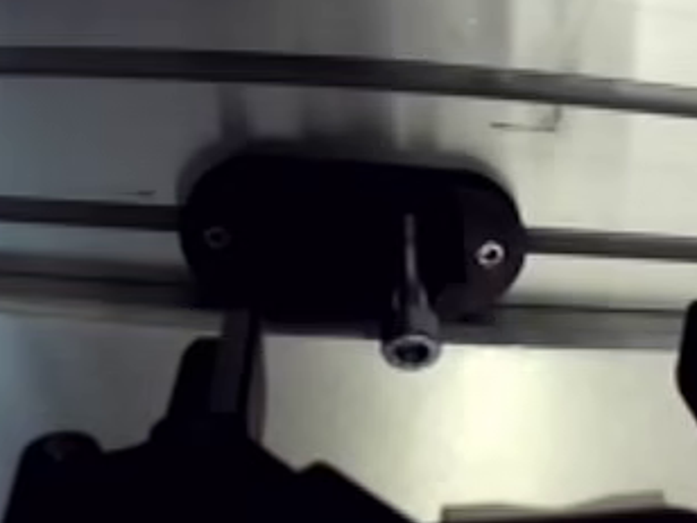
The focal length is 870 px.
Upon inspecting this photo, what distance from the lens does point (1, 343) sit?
0.905ft

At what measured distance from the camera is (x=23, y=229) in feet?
0.879

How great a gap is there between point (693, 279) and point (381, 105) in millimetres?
121

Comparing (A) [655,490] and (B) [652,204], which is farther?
(A) [655,490]

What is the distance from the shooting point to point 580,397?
28.6 cm

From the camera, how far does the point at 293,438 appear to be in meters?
0.296

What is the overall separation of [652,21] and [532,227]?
2.90 inches

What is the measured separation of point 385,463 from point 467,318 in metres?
0.062

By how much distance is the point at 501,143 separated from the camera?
0.252m

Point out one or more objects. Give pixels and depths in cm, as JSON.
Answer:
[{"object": "bolt", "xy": [410, 306], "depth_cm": 22.7}, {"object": "black oval holder", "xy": [356, 236], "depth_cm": 25.3}]

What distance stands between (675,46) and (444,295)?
0.102m

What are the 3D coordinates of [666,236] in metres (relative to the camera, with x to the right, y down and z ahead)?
(0.103, -0.008, 0.269)

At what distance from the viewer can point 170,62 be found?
0.242m

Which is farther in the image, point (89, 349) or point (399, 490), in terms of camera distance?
point (399, 490)

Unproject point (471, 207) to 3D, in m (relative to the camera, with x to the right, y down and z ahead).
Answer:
(0.036, -0.016, 0.254)

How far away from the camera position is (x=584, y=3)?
230 millimetres

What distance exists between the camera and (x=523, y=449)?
0.978 feet

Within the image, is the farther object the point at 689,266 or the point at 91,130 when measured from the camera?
the point at 689,266
